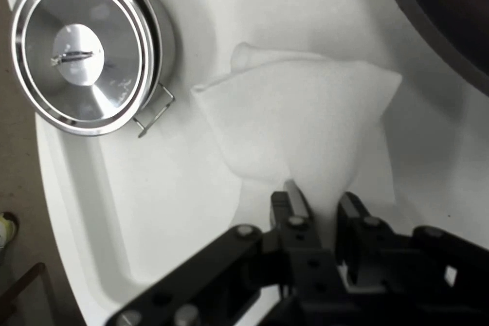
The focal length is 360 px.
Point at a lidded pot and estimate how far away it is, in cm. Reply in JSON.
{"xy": [84, 63], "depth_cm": 22.9}
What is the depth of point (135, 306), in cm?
8.9
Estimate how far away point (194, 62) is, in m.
0.25
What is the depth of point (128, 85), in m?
0.23
